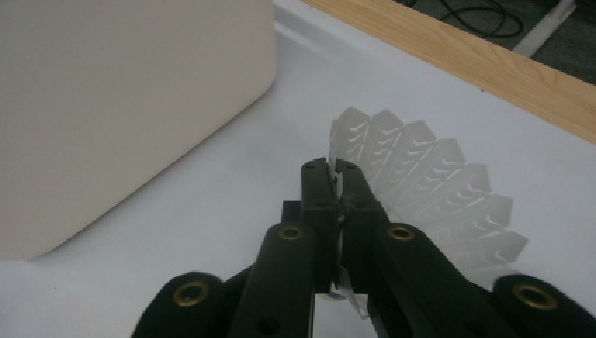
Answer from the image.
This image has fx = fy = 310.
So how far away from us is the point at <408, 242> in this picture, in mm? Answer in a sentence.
The estimated depth of the point at <408, 242> from the camera is 69 millimeters.

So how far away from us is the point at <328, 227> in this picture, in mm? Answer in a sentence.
The estimated depth of the point at <328, 227> from the camera is 81 millimeters.

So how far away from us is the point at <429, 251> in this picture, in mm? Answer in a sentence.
The estimated depth of the point at <429, 251> from the camera is 66 millimeters.

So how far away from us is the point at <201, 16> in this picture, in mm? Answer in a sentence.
The estimated depth of the point at <201, 16> from the camera is 167 millimeters.

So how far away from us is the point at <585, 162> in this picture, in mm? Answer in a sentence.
The estimated depth of the point at <585, 162> from the camera is 226 millimeters.

